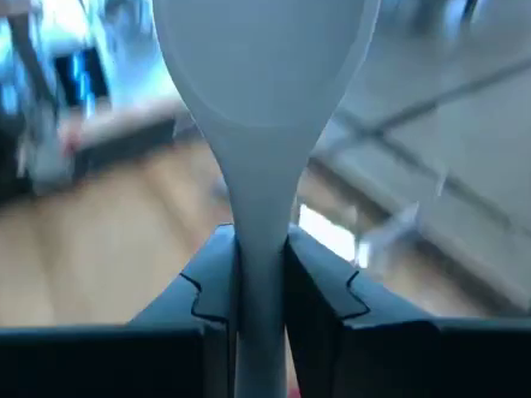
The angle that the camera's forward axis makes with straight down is 47°.
